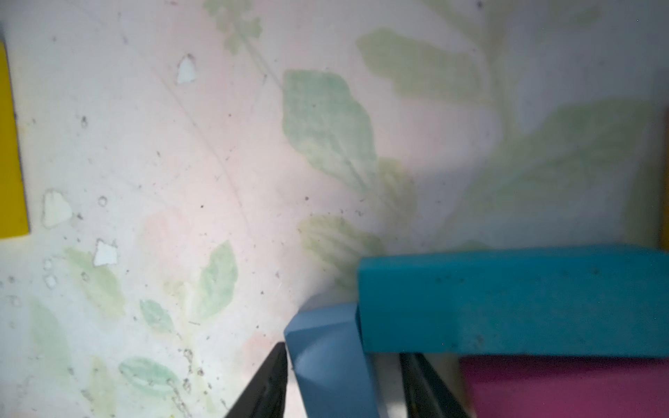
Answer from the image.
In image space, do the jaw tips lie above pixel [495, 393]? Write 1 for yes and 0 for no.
1
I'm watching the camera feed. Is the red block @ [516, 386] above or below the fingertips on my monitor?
Below
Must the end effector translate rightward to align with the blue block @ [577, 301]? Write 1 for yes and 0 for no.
1
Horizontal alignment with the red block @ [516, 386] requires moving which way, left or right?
Right
